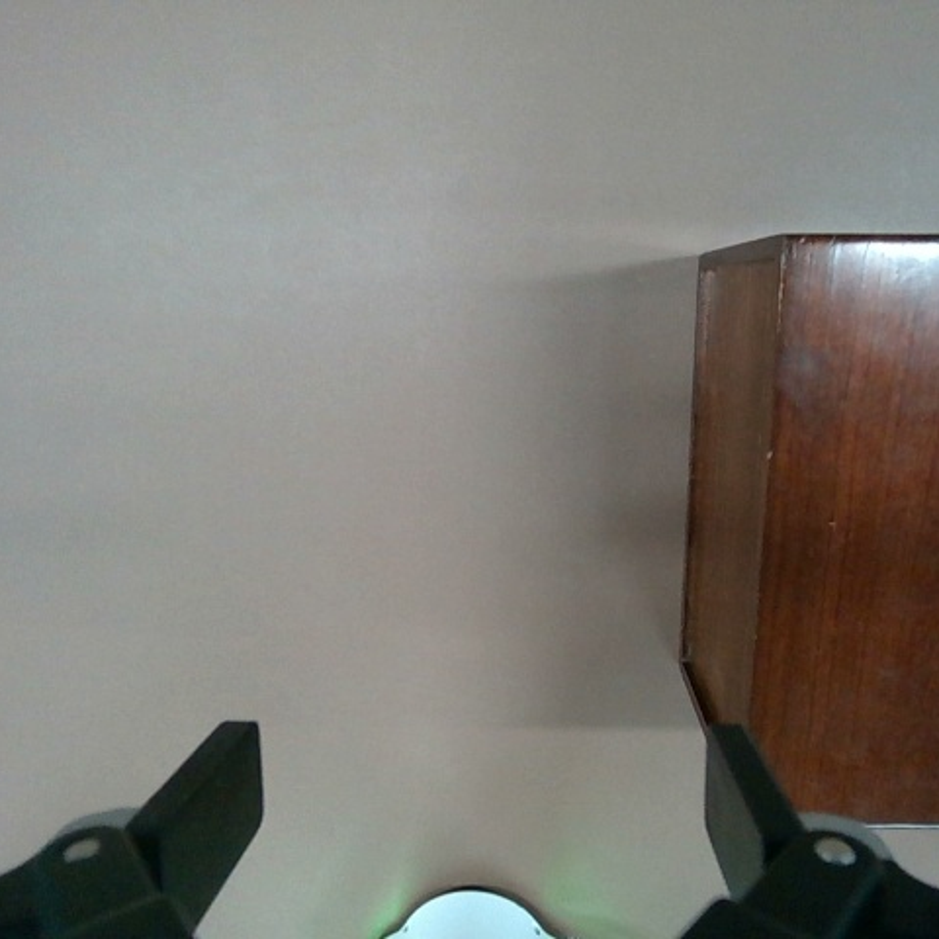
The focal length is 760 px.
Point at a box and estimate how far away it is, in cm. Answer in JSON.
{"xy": [934, 529], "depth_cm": 41.1}
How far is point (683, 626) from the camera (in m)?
0.65
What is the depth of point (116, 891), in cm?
9.9
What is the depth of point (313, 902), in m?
0.72
